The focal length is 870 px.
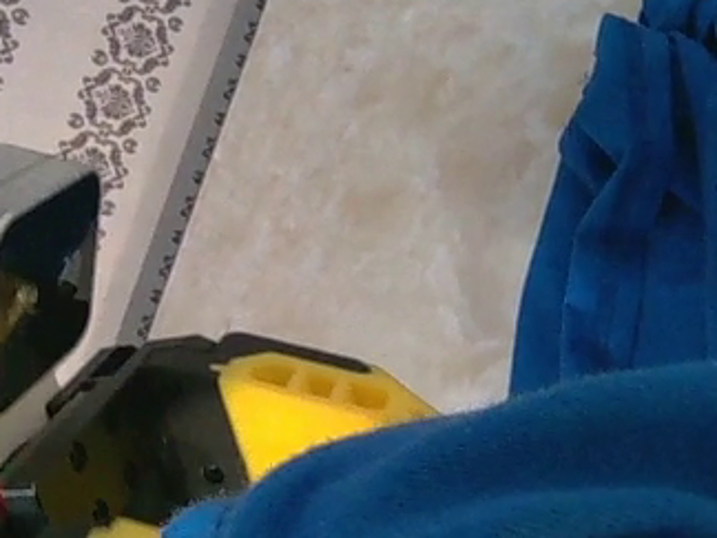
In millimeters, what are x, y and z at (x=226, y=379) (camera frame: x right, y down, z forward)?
(-32, 26, 207)

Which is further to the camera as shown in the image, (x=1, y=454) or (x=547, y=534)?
(x=1, y=454)

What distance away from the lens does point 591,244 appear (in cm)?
40.0

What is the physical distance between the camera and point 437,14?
0.583 meters

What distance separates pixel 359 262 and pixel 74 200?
0.394 metres

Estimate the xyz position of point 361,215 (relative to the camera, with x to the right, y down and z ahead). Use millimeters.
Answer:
(1, -34, 570)

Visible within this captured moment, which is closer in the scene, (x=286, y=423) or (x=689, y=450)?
(x=689, y=450)

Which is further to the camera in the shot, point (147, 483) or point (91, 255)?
point (147, 483)

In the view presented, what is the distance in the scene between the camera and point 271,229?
64.0cm

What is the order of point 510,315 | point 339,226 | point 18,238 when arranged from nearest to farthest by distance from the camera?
point 18,238
point 510,315
point 339,226

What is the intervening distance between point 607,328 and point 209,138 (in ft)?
1.542

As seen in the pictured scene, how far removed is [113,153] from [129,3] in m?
0.133

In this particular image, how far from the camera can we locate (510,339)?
1.498 ft

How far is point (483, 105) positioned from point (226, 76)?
0.330 metres

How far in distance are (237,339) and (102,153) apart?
57.7 centimetres

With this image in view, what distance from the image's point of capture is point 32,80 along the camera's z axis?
27.75 inches

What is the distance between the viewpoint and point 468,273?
0.492 meters

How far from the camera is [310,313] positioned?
575 millimetres

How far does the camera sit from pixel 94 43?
0.736 meters

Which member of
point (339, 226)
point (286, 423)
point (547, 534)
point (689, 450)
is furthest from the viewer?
point (339, 226)

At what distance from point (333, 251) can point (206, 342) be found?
0.359m

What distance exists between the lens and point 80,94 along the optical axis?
2.408 ft

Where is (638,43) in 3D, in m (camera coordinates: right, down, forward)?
(0.117, -0.096, 0.391)
